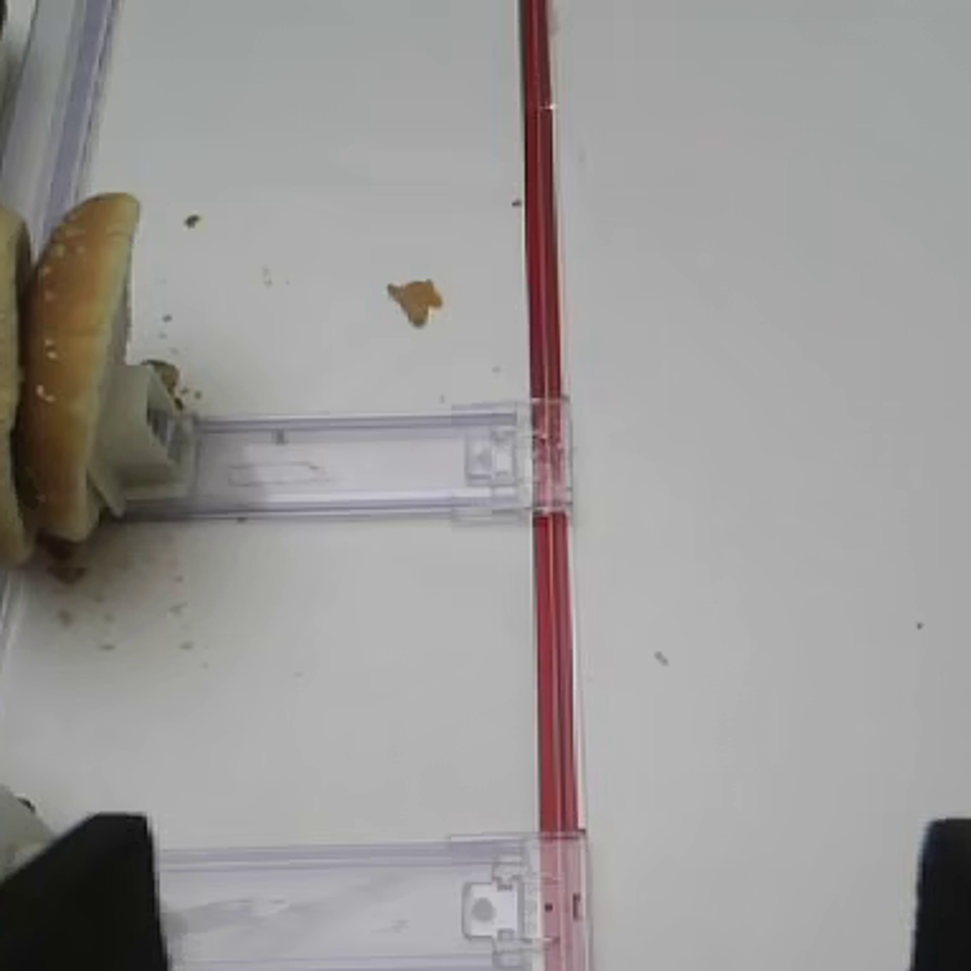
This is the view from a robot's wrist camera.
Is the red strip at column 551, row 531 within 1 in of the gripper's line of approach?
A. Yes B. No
B

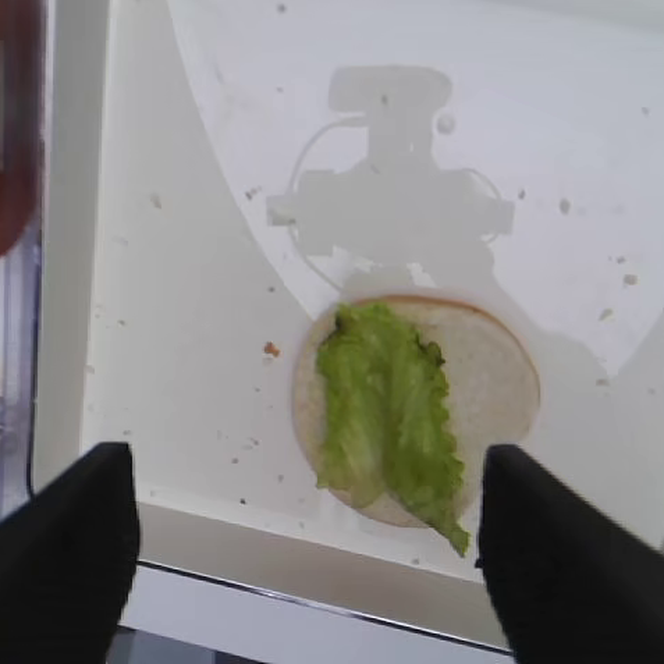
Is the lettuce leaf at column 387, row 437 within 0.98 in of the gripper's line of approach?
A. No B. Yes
A

